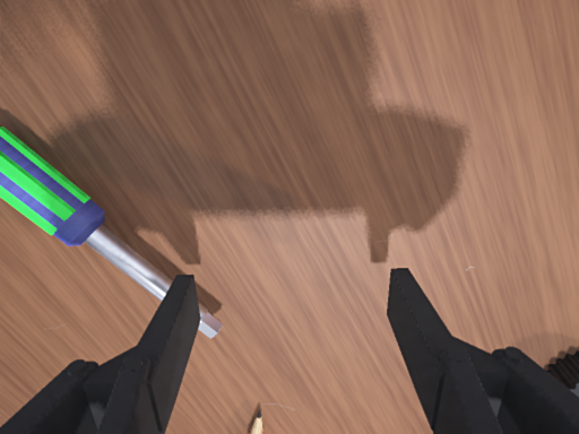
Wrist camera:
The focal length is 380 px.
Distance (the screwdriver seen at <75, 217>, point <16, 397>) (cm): 14
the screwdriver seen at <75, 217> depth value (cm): 15
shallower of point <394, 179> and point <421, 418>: point <394, 179>
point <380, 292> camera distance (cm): 18
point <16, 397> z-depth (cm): 21
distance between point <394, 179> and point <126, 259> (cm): 11
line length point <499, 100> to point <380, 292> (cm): 9
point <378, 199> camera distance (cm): 16
